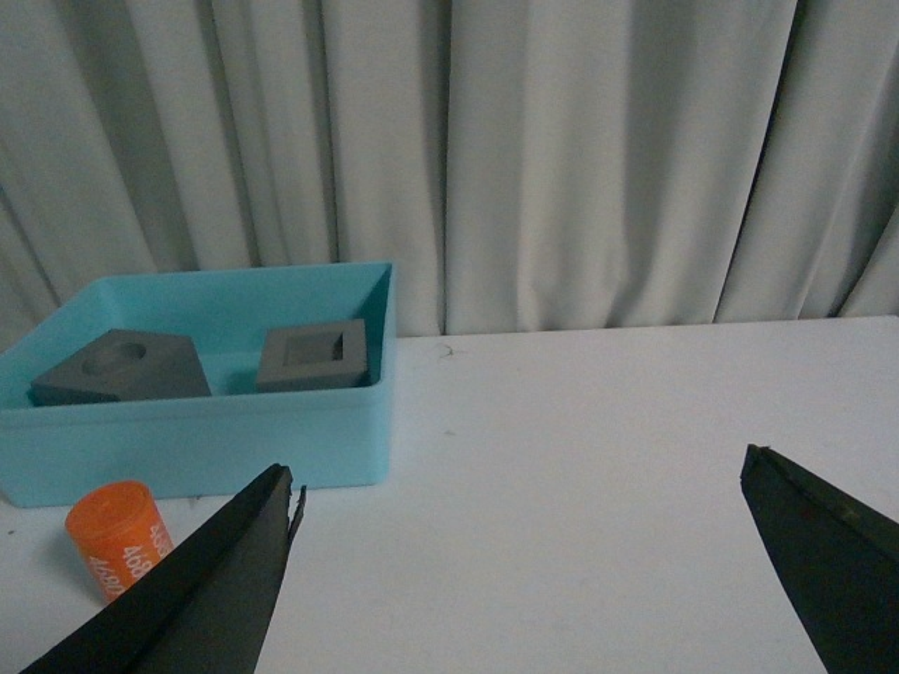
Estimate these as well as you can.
In 'the orange cylinder seen at (117, 530) is ___ the camera than the square-recess cube seen at (326, 354)', which phrase, closer to or farther from, would make the sentence wrong?
Farther from
Of the gripper's right or left sides in the wrist camera view, which one lacks the square-recess cube seen at (326, 354)?
Right
To touch the orange cylinder seen at (117, 530) and then the square-recess cube seen at (326, 354), should the gripper travel to the right or left?
Right
Should a hand pushing the orange cylinder seen at (117, 530) toward the gripper rest on its right side, camera's view?
No
If a waterline drawn on the image rose steadily from its bottom edge, which of the orange cylinder seen at (117, 530) or the square-recess cube seen at (326, 354) would it reach last?
The square-recess cube
